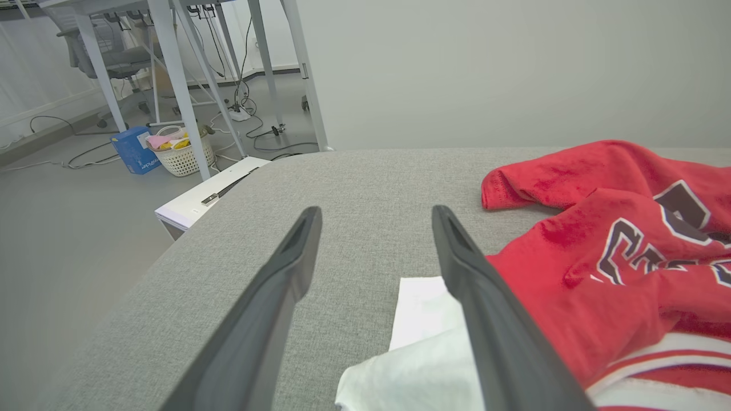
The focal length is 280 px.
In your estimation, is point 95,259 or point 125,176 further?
point 125,176

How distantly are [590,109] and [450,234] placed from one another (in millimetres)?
640

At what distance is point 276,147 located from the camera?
147.7 centimetres

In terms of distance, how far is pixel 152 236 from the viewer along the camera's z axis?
0.98 metres

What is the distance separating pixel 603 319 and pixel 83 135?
3165 millimetres

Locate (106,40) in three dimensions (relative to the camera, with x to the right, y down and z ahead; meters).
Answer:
(-1.974, -1.193, 2.019)

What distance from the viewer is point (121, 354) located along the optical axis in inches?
8.48

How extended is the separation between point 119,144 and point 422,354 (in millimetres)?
1714

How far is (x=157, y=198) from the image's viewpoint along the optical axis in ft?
3.95

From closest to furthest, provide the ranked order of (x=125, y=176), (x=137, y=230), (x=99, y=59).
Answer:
(x=137, y=230) → (x=99, y=59) → (x=125, y=176)

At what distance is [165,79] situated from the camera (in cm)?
212.2

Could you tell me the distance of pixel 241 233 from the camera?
1.042 feet

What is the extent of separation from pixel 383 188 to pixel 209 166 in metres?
1.26

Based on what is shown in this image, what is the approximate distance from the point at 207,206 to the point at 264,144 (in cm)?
87.5

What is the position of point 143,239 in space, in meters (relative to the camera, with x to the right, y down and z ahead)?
(-0.796, 0.155, 0.978)

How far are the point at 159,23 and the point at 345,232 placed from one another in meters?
0.96

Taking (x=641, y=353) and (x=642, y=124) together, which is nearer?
(x=641, y=353)

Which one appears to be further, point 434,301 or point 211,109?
point 211,109

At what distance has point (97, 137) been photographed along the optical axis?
80.59 inches

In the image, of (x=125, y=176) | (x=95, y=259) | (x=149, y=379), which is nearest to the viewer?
(x=149, y=379)

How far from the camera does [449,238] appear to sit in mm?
87

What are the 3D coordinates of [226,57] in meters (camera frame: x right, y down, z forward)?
(-1.268, -1.274, 2.518)

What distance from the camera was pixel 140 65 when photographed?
6.347 feet
